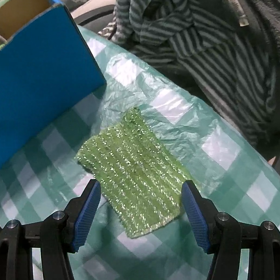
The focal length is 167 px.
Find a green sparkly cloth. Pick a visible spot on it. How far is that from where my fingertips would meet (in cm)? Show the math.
Where the fingertips would meet: pixel (141, 187), depth ≈ 12.9 cm
Green sparkly cloth: pixel (135, 168), depth ≈ 14.3 cm
Ahead = object depth − fingertip depth = 14.3 − 12.9 = 1.4 cm
Right of the fingertips ≈ -0.6 cm
Down from the fingertips ≈ -1.3 cm
Distance = √(ahead² + right² + down²) = √(1.4² + (-0.6)² + (-1.3)²) = 2.0 cm
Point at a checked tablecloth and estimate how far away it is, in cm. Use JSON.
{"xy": [242, 210], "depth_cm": 13.4}
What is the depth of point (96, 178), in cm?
14.8
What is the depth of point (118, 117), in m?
0.17
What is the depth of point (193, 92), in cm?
38.0
